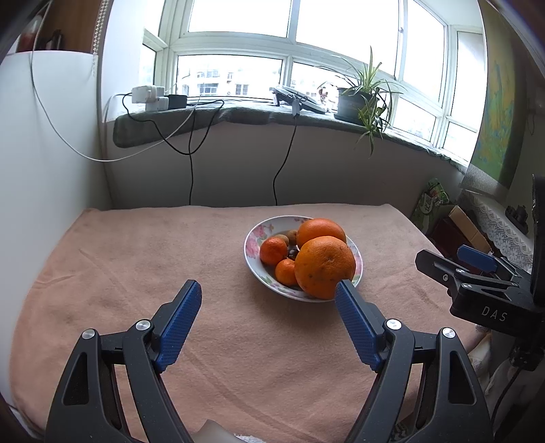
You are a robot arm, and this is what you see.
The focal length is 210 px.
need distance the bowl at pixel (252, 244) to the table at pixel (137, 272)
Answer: Around 183 mm, point to point.
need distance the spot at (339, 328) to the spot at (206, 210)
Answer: Around 328 mm, point to point.
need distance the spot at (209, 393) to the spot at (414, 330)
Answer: Around 273 mm, point to point.
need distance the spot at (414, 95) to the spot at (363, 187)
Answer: Around 1414 mm, point to point.
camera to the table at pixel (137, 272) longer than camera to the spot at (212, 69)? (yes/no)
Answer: no
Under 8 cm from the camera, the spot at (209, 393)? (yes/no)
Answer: no
